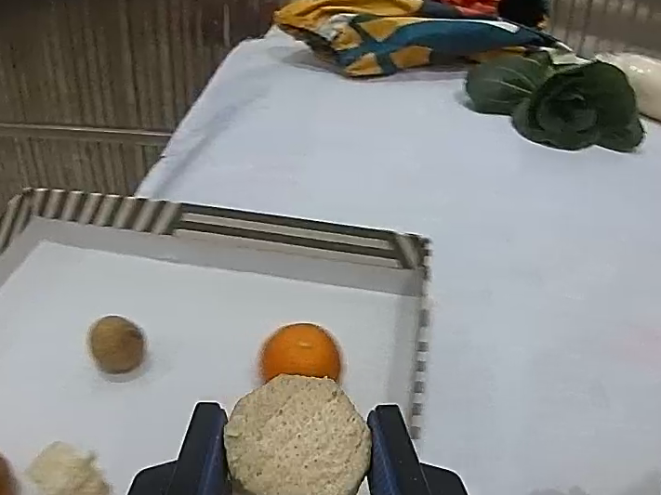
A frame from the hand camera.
If you crop this photo from the bottom edge upward, is the brown round fruit near (x=117, y=344) the last of the two to be cut away, compared with the pale chunk?
=> yes
Suppose a fan blew on the brown round fruit near (x=117, y=344) from the side that faces the centre of the picture. Which way would it get pushed, left or right?
=> left
A puck slides from the pale chunk horizontally toward the right border of the image. Will it go over the image's central vertical line?
=> yes
